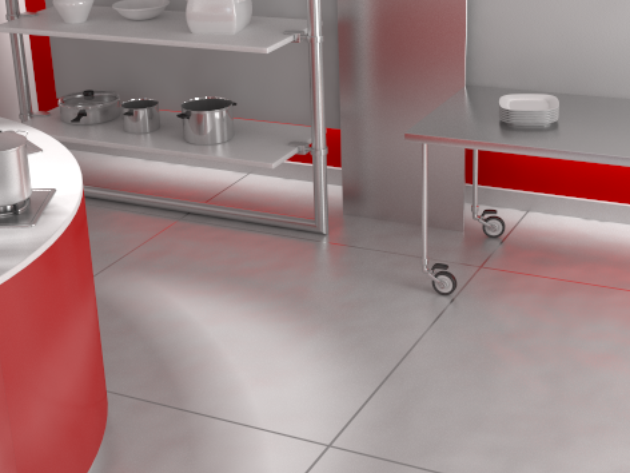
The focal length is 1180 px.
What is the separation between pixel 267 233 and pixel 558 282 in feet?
4.47

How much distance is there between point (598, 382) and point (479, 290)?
0.82 meters

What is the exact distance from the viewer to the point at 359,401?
160 inches

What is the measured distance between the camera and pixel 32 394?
3.16 meters

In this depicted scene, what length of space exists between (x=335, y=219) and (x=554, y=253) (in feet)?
3.42

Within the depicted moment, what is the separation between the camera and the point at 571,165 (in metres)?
5.45

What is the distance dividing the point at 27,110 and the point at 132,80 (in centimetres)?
55

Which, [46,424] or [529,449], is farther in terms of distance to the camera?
[529,449]

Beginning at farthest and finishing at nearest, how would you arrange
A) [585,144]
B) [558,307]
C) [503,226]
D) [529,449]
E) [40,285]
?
[503,226], [558,307], [585,144], [529,449], [40,285]

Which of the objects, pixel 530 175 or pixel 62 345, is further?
pixel 530 175

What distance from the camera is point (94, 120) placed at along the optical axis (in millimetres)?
5731

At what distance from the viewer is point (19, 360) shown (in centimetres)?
308

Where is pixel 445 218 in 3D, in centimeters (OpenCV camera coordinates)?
(59, -8, 542)

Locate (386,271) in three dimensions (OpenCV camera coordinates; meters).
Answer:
(0.30, 0.15, 5.03)

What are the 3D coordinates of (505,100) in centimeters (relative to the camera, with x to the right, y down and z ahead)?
(75, -53, 468)

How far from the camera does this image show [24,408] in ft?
10.3

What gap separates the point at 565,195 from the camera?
5.52 metres

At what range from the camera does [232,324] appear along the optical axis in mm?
4628

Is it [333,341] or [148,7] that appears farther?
[148,7]

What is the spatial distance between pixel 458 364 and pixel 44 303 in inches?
66.4

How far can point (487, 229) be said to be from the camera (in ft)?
17.4

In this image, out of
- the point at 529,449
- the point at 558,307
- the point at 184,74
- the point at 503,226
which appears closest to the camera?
the point at 529,449

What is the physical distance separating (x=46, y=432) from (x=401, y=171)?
8.53 feet
